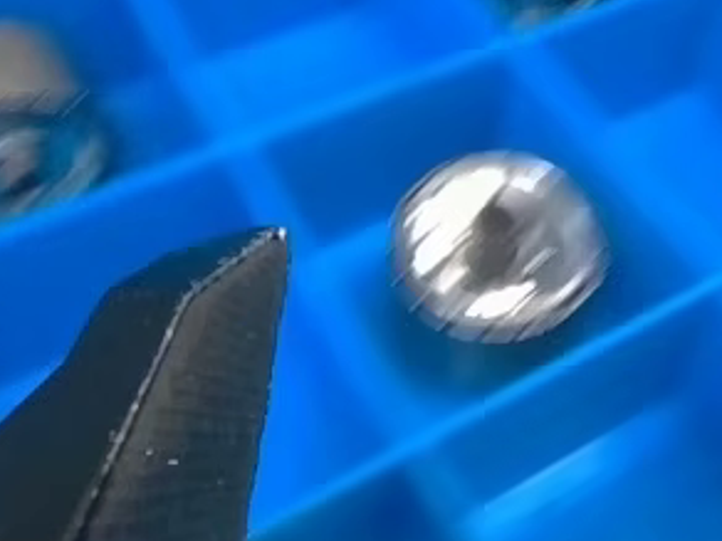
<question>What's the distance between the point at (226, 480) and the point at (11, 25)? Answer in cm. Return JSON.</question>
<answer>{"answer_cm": 11.6}</answer>
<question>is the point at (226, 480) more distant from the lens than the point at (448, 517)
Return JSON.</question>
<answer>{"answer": false}</answer>
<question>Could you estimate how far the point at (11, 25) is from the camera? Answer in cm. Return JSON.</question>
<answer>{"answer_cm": 17.2}</answer>
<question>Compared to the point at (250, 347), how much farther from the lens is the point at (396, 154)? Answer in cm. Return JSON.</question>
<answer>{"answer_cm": 7.5}</answer>
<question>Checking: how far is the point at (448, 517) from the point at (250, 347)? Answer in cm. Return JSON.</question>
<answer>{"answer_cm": 4.4}</answer>
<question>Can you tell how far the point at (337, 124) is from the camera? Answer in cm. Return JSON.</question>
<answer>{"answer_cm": 16.1}</answer>
